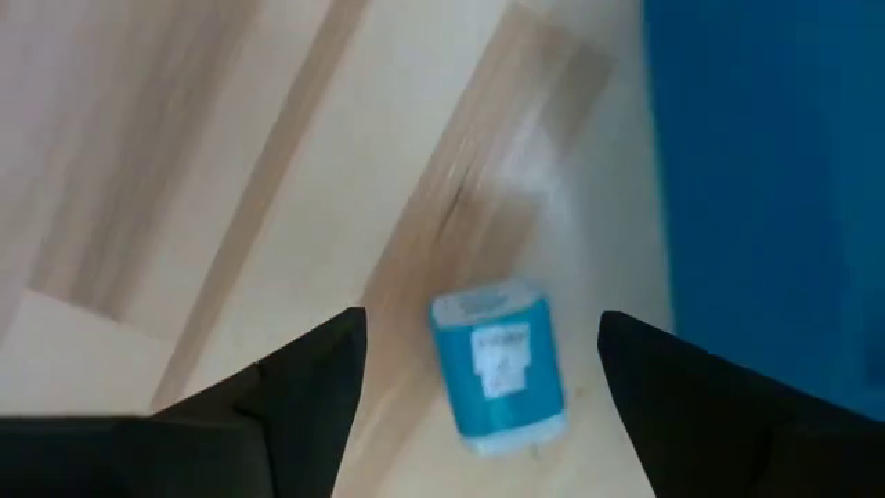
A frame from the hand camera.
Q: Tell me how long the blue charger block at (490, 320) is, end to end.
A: 4.6 centimetres.
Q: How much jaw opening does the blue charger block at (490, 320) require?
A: 3.0 centimetres.
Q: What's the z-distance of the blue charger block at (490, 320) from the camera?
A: 11.7 centimetres.
